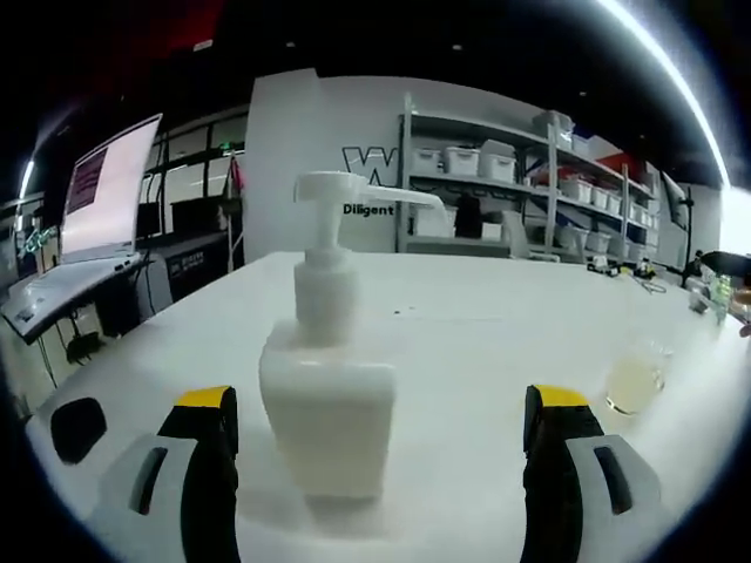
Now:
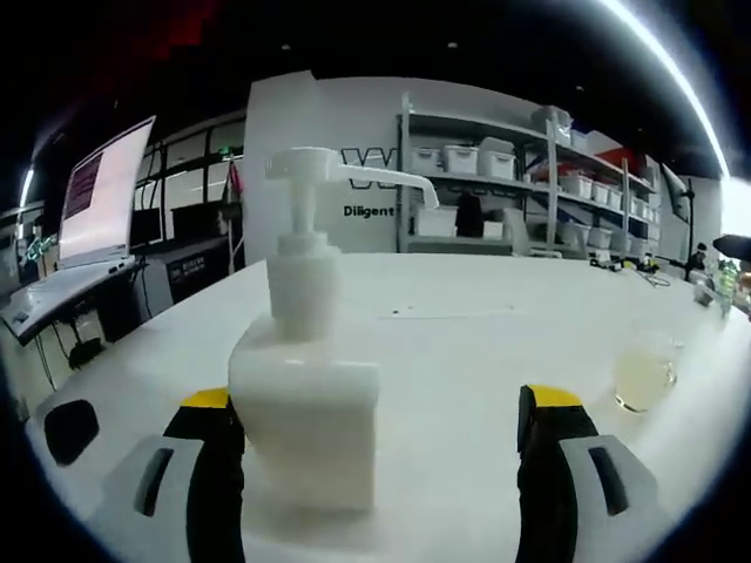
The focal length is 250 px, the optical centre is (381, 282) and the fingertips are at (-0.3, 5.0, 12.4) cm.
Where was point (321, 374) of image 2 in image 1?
[344, 375]
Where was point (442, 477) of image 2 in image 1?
[450, 471]
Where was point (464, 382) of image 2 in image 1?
[466, 383]
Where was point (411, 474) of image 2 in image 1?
[420, 467]
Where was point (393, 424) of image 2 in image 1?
[400, 420]
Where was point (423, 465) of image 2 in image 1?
[431, 459]
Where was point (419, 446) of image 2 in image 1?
[427, 441]
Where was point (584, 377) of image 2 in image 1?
[582, 379]
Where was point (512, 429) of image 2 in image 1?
[516, 429]
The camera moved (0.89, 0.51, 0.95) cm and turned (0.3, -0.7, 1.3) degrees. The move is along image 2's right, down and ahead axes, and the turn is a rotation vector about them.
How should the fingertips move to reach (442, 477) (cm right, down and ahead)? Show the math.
Match in image 1: (450, 471)
Lens distortion: too large to triangulate
Estimated depth ≈ 13.0 cm
Right of the camera ≈ 4.3 cm
Down from the camera ≈ 13.6 cm
From the fingertips = (right, down, depth) - fingertips = (4.3, 13.6, 13.0) - (-0.3, 5.0, 12.4) = (4.6, 8.6, 0.6) cm
Would the fingertips close on that exact spot? no
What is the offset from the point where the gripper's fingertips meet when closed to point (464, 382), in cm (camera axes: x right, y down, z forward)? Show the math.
Match in image 1: (466, 383)
Lens distortion: small
With the camera's turn undone = (466, 383) rotated by (-0.3, 0.7, -1.3) degrees = (472, 383)
Shift in x = 472 - 464 = 8 px, too small to triangulate
Estimated depth ≈ 23.8 cm
Right of the camera ≈ 8.8 cm
Down from the camera ≈ 10.6 cm
From the fingertips = (right, down, depth) - fingertips = (8.8, 10.6, 23.8) - (-0.3, 5.0, 12.4) = (9.1, 5.6, 11.4) cm
Would the fingertips close on that exact spot? no
